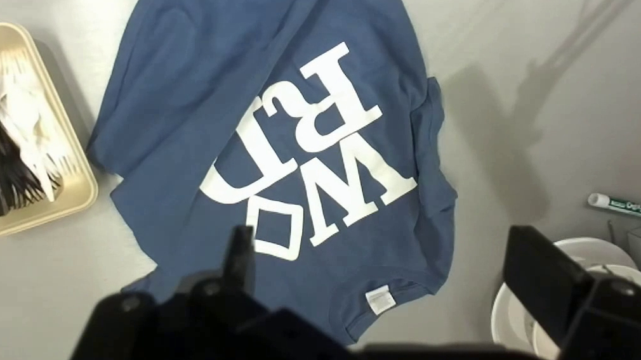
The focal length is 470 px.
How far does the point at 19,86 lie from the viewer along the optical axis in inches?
20.42

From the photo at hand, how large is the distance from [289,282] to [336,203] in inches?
5.04

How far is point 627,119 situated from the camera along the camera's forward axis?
26.23 inches

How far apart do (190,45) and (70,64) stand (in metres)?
0.145

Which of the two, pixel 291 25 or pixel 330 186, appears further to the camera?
pixel 330 186

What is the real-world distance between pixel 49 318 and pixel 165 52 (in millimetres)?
390

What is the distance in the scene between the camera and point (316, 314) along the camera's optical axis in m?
0.654

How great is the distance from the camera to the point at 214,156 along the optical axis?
0.569m

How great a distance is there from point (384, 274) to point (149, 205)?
0.328m

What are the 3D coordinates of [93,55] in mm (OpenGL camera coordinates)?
(-270, 148, -536)

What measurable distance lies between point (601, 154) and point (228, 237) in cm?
52.6

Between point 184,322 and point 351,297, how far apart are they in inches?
22.20

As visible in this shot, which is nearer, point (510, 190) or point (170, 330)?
point (170, 330)

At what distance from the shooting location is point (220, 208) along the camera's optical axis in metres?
0.600

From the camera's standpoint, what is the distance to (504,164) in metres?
0.654

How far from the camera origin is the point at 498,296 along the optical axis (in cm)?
69.2

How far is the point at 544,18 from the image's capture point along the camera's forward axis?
61.1cm

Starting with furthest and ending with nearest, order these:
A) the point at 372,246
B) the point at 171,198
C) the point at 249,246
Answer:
the point at 372,246 → the point at 171,198 → the point at 249,246

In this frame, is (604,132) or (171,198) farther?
(604,132)

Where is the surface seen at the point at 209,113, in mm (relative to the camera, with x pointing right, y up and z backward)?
(-135, 80, -555)

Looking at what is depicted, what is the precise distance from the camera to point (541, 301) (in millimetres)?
141

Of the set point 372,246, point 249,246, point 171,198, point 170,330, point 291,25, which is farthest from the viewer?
point 372,246

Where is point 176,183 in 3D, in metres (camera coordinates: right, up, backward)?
(-0.181, -0.004, -0.575)
